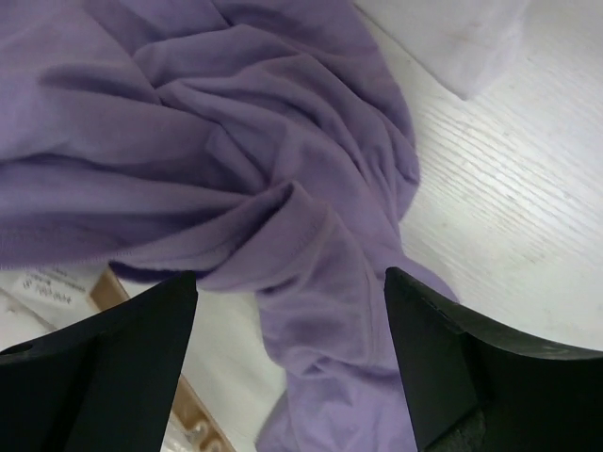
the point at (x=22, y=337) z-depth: 0.298 meters.
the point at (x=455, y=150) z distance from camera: 0.234 meters.
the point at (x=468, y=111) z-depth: 0.229 meters.
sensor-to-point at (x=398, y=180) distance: 0.226 meters.
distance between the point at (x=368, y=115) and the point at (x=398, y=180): 0.043 meters.
